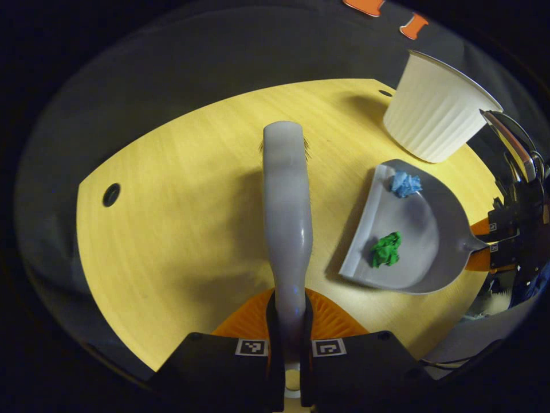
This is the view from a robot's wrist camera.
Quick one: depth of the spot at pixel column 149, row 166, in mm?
237 mm

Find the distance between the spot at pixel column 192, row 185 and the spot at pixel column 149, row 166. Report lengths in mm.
106 mm

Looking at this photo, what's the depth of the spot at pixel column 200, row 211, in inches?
8.0 in

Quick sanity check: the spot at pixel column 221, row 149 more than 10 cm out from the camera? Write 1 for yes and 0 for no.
1

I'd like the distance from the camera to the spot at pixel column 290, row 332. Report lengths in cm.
8.8 cm

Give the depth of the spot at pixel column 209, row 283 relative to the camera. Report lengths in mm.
164 mm

